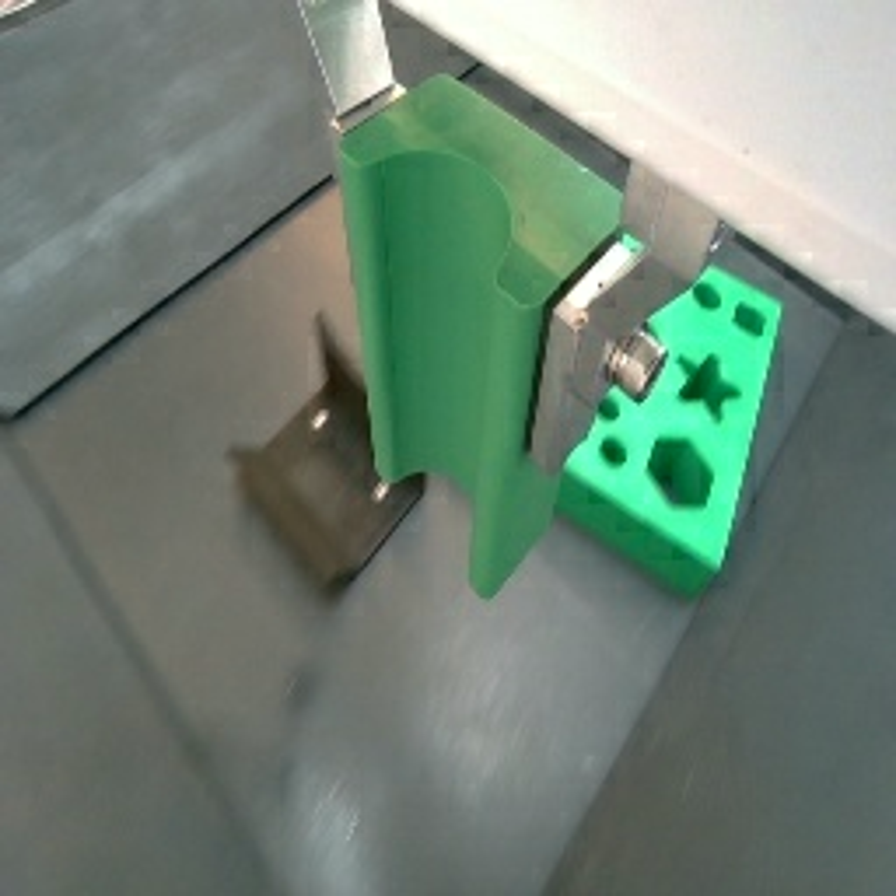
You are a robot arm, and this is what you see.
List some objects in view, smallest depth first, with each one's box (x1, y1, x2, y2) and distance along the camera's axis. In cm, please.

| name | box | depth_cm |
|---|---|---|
| green shape sorter block | [340, 77, 620, 595] | 13.4 |
| dark metal bracket | [231, 315, 424, 588] | 45.2 |
| green shape sorter block | [556, 270, 780, 595] | 47.0 |

